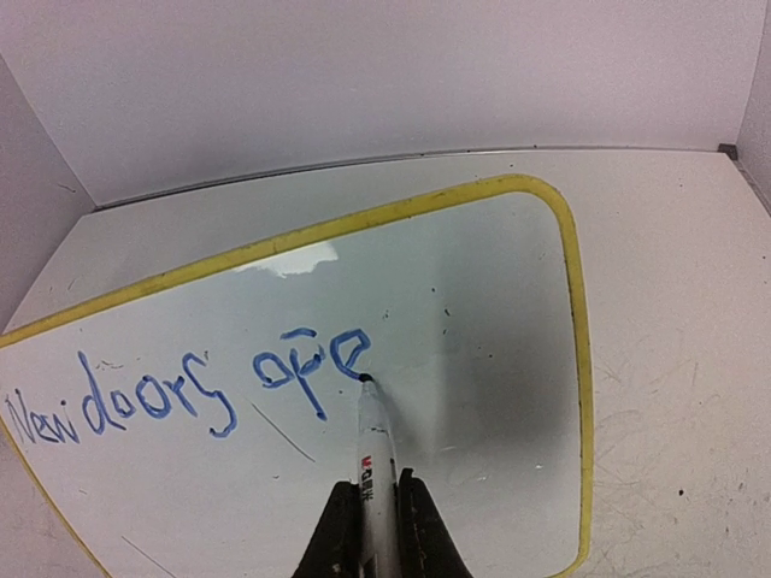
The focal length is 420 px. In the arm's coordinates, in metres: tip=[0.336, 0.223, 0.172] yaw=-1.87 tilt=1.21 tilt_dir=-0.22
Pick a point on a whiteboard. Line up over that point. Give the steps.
Whiteboard: at (181, 418)
Spot straight below the gripper: (446, 561)
Offset right in the image ≈ -0.090 m
Offset up in the image ≈ 0.040 m
Image right, in the arm's axes = (cos(yaw), sin(yaw)) = (cos(-1.87), sin(-1.87)) = (-0.295, -0.956)
Image up, in the arm's axes = (-sin(yaw), cos(yaw)) = (0.956, -0.295)
Move = offset right * image right + offset up * image up = -0.090 * (-0.295, -0.956) + 0.040 * (0.956, -0.295) = (0.065, 0.074) m
New position = tip + move = (0.336, 0.223) + (0.065, 0.074) = (0.401, 0.297) m
Distance to move = sqrt(0.065^2 + 0.074^2) = 0.098 m
Already lined up (within 0.02 m)? 0.098 >= 0.02, so no
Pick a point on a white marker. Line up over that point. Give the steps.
White marker: at (376, 446)
Spot straight below the gripper: (446, 561)
Offset right in the image ≈ -0.003 m
Offset up in the image ≈ 0.016 m
Image right, in the arm's axes = (cos(yaw), sin(yaw)) = (cos(-1.87), sin(-1.87)) = (-0.295, -0.956)
Image up, in the arm's axes = (-sin(yaw), cos(yaw)) = (0.956, -0.295)
Move = offset right * image right + offset up * image up = -0.003 * (-0.295, -0.956) + 0.016 * (0.956, -0.295) = (0.016, -0.002) m
New position = tip + move = (0.336, 0.223) + (0.016, -0.002) = (0.352, 0.221) m
Distance to move = sqrt(0.016^2 + (-0.002)^2) = 0.016 m
Already lined up (within 0.02 m)? 0.016 < 0.02, so yes
